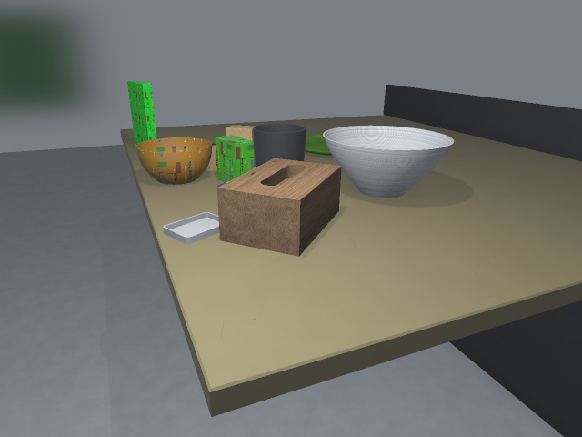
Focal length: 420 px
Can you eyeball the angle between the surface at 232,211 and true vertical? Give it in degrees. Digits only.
0

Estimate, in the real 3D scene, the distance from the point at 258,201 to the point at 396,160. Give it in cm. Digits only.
26.0

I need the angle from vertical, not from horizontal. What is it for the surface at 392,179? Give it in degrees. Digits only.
38

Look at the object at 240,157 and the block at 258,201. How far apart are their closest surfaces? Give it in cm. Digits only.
10.0

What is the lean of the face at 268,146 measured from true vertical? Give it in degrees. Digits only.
2

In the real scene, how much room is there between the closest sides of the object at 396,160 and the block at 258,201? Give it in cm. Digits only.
3.6

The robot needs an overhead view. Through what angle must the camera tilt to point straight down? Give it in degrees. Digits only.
68

